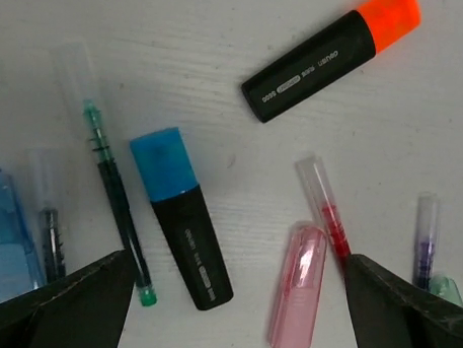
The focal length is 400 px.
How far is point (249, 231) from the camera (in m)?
0.24
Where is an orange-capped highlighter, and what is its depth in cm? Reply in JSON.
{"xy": [330, 51], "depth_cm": 20.8}
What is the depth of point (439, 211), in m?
0.27
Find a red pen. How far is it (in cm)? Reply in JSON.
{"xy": [325, 213], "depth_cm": 24.4}
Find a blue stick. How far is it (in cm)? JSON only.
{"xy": [1, 238], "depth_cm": 19.2}
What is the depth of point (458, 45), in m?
0.24
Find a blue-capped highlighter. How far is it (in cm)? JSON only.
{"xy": [181, 218], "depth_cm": 21.0}
